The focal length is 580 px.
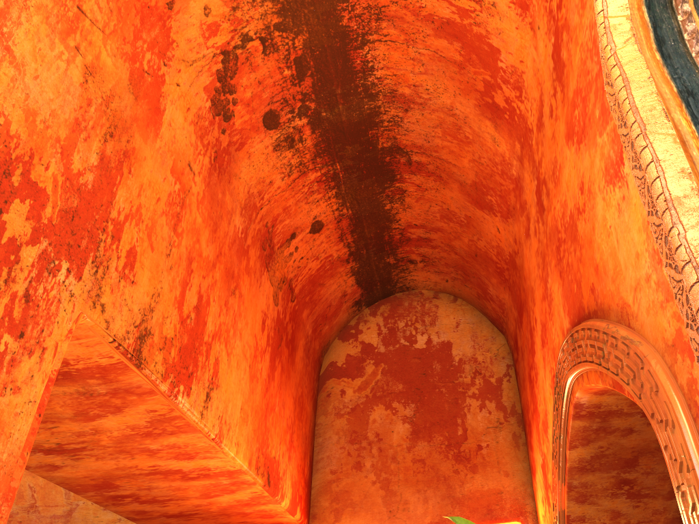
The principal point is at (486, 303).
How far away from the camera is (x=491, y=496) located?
539 centimetres

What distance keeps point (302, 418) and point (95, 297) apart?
10.4 feet

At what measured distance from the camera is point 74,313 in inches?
85.1

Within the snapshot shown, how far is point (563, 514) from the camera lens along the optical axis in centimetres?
388

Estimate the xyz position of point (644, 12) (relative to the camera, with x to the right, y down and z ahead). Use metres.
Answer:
(0.50, -0.97, 1.94)

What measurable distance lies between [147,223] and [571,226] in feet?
6.75

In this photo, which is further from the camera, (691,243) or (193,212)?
(193,212)

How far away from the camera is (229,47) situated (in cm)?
351

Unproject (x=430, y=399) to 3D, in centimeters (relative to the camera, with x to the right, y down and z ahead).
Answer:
(-59, 98, 592)

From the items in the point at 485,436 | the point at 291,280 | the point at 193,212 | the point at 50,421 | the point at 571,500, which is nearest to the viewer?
the point at 50,421

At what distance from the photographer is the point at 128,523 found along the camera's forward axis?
17.1 ft

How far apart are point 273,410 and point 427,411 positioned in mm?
1760

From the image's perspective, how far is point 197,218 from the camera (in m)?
3.33

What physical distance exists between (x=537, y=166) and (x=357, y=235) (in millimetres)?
2403

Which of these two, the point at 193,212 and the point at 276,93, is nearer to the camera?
the point at 193,212

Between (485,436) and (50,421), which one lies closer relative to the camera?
(50,421)

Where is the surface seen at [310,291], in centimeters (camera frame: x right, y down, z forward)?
(-168, -11, 545)

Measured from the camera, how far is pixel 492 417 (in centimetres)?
582

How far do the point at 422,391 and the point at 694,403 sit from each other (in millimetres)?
4542

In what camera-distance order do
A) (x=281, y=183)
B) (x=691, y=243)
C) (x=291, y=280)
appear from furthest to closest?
(x=291, y=280)
(x=281, y=183)
(x=691, y=243)

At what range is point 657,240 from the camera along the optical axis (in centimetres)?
177

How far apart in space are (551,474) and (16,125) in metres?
3.41

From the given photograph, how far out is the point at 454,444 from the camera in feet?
18.6
